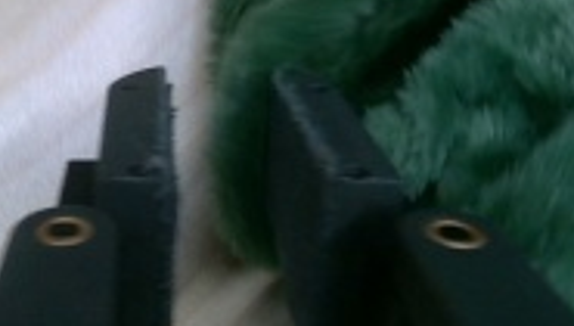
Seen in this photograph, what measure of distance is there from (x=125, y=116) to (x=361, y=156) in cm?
3.2

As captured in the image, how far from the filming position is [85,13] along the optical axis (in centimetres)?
13.3

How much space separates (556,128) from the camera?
95mm

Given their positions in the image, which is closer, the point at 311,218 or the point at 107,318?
the point at 107,318

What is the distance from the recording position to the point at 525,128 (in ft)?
0.315

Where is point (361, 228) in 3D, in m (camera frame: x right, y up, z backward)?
(0.008, -0.007, -0.077)

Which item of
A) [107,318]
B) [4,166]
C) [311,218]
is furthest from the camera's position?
[4,166]

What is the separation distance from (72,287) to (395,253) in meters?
0.034

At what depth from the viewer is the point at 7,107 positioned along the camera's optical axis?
12.2 centimetres

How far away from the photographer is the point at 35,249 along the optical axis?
2.65 inches

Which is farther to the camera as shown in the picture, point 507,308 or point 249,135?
point 249,135

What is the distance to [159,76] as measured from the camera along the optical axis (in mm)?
101

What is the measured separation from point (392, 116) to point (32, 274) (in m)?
0.052

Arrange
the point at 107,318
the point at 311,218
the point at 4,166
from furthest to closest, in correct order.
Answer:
the point at 4,166 → the point at 311,218 → the point at 107,318

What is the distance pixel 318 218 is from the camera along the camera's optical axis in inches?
3.07

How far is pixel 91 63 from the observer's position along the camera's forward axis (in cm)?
13.0

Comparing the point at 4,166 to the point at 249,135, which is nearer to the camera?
the point at 249,135

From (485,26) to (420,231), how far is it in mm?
39

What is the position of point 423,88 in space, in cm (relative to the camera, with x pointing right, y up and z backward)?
(1.8, 1.0, -9.6)

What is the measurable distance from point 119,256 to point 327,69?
4.1 cm

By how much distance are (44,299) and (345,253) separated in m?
0.033

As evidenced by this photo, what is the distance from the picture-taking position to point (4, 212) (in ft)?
0.380

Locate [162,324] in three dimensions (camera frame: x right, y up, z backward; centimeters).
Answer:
(-1.5, -1.9, -7.9)
